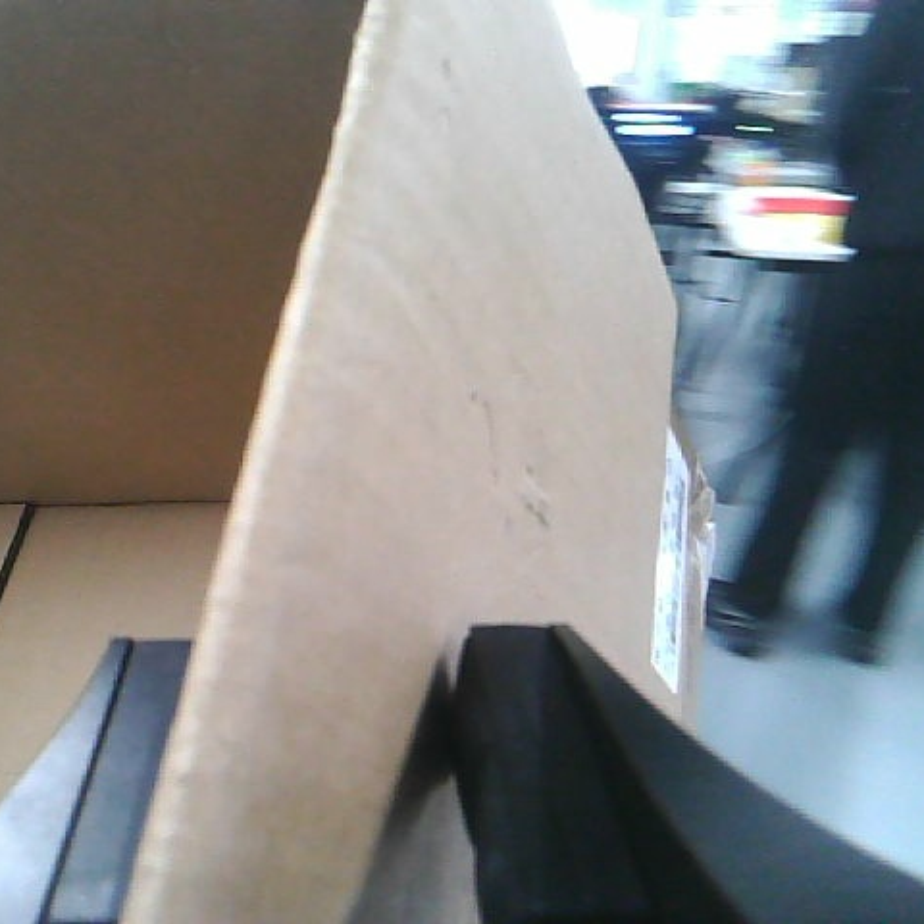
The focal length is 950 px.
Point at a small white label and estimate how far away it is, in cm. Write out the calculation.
Position in the image: (676, 505)
Edge pixels: (664, 677), (681, 447)
Size in the image = √((681 - 664)² + (677 - 447)²) = 231 px
Real size ≈ 6.7 cm
Distance = focal length · real size / size in the image = 950 · 6.7 / 231 = 27.6 cm
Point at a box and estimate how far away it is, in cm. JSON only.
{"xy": [401, 351], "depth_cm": 10.2}
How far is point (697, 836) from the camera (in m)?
0.065
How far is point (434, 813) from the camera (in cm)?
10.3
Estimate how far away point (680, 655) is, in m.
0.276
